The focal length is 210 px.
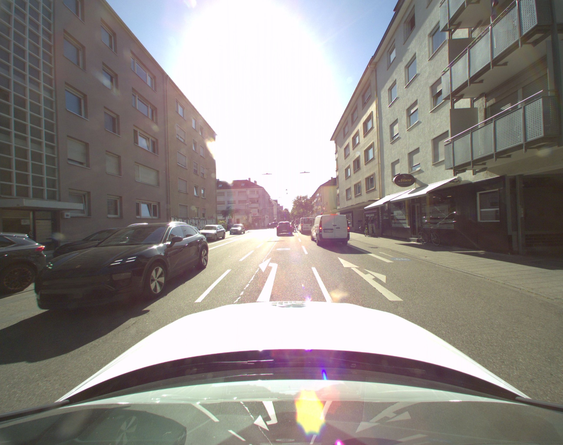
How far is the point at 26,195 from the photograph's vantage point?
9426 millimetres

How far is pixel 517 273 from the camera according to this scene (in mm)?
5399

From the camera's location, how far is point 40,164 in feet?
32.2

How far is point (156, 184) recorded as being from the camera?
60.8ft

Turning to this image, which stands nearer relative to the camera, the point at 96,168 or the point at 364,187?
the point at 96,168

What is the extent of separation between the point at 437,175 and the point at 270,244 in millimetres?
10079

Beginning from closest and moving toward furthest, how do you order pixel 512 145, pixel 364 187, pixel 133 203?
pixel 512 145
pixel 133 203
pixel 364 187

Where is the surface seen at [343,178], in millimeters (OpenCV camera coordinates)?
(8159, -5876, 29653)

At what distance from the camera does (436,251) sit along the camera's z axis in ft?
29.5

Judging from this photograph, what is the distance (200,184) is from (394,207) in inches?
896

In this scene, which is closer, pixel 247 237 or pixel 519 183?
pixel 519 183

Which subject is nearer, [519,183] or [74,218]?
[519,183]

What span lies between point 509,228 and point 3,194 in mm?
19443

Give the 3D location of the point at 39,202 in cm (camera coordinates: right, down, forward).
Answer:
(-1022, -78, 875)

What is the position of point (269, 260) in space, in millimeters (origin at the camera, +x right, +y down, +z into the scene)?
(-623, 1494, 8068)

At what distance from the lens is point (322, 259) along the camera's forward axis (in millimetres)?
8269

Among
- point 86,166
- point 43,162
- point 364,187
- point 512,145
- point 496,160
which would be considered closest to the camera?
point 512,145

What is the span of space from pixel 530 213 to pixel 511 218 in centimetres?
66

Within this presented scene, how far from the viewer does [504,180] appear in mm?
8789

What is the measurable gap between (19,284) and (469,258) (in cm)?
1367

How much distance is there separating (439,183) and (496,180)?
2566 mm

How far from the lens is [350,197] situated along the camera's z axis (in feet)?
87.2

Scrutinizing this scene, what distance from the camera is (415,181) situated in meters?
12.8
